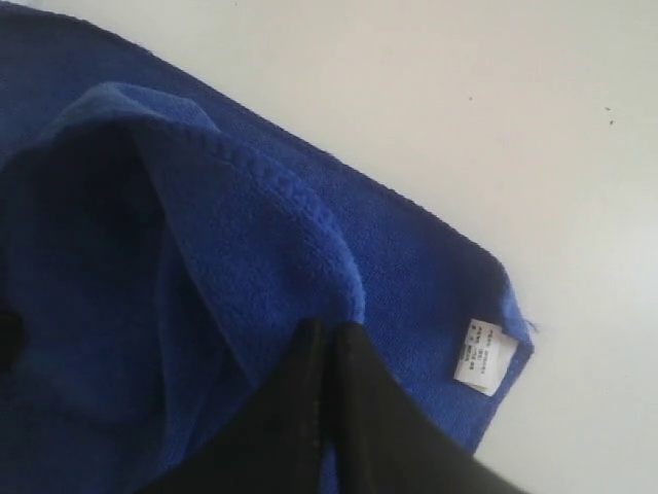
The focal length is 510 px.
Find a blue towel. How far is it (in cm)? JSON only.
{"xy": [134, 226], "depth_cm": 20.1}
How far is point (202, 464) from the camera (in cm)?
6.3
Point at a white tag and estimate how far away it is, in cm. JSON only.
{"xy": [487, 350], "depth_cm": 20.0}
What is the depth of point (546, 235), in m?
0.22
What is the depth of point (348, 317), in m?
0.13
